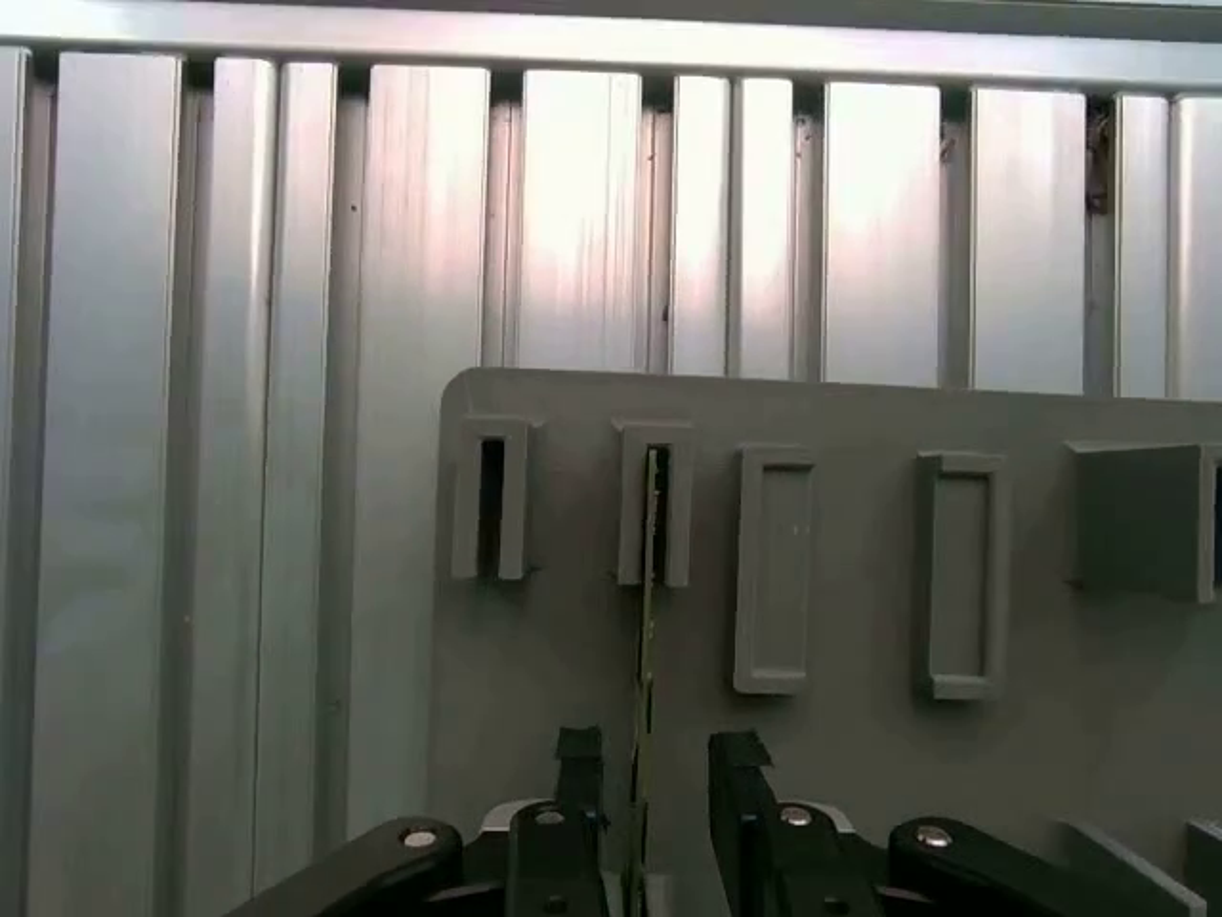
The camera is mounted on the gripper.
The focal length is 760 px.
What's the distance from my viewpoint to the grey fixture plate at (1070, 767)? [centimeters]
18.9

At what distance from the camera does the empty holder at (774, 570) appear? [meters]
0.180

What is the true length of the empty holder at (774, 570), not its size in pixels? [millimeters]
58

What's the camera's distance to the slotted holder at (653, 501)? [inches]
6.5

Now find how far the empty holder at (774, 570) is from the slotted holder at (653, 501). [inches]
1.4

